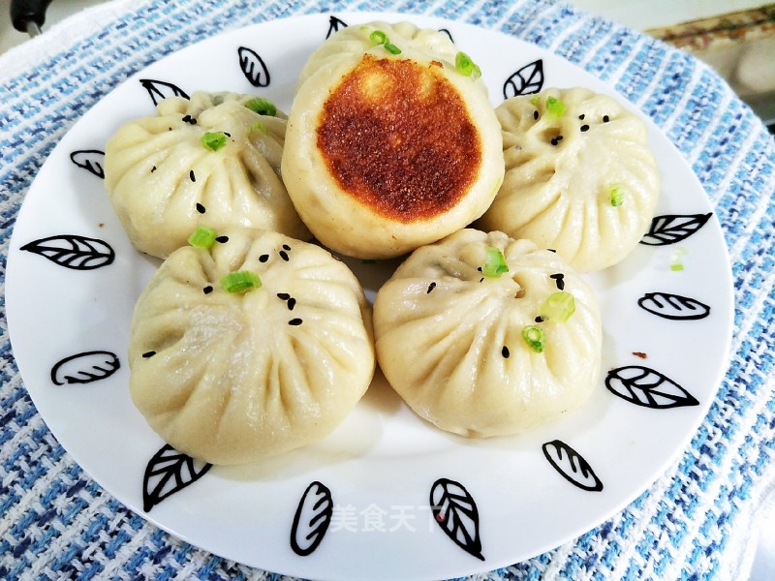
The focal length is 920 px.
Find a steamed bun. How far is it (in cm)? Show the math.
Position in the image: (249, 347)
Edge pixels: (131, 391), (367, 304)
Span in the image = √((367 − 131)² + (391 − 304)²) = 252 px
True span ≈ 7.1 cm
Distance = focal length × true span / span in the image = 920 × 7.1 / 252 = 25.9 cm
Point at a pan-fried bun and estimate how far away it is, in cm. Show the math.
Position in the image: (390, 146)
Edge pixels: (348, 255), (435, 34)
Span in the image = √((435 − 348)² + (255 − 34)²) = 238 px
True span ≈ 7.3 cm
Distance = focal length × true span / span in the image = 920 × 7.3 / 238 = 28.2 cm
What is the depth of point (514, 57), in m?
0.361
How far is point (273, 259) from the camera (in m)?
0.269
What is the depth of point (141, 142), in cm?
29.8
